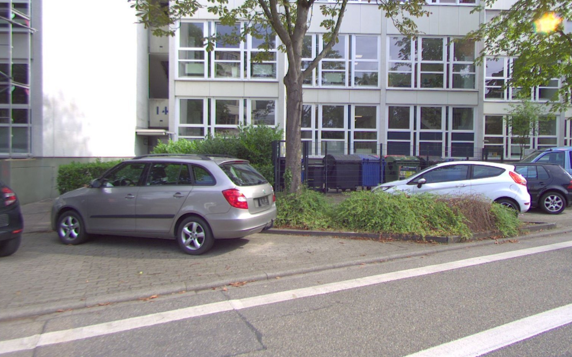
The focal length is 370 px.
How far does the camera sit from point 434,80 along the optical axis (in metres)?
20.2

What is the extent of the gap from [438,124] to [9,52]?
2244 cm

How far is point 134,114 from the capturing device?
18.3 meters

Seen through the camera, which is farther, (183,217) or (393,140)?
(393,140)

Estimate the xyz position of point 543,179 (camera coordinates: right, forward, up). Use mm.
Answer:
(7268, 10132, -33)

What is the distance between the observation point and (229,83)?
735 inches

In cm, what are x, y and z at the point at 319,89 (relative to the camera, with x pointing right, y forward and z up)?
(185, 2013, 466)

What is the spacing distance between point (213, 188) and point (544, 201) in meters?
9.52

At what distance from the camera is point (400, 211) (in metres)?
7.11

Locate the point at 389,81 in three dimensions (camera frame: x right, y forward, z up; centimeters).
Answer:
(570, 2010, 514)

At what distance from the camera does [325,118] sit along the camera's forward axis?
2524cm

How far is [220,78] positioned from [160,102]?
351cm

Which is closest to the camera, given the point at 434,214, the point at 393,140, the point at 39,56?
the point at 434,214

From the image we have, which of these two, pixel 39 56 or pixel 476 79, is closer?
pixel 39 56

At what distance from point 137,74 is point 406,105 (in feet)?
49.4

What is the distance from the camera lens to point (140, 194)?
6.19 metres

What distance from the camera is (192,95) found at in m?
18.9

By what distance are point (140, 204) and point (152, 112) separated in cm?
1483

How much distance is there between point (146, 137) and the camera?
19.6m

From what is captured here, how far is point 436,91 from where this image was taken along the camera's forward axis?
65.2 ft

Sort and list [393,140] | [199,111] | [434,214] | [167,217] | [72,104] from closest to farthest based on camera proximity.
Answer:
[167,217], [434,214], [72,104], [393,140], [199,111]

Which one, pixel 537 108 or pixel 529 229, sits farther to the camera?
pixel 537 108

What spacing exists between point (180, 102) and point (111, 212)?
13.6 m
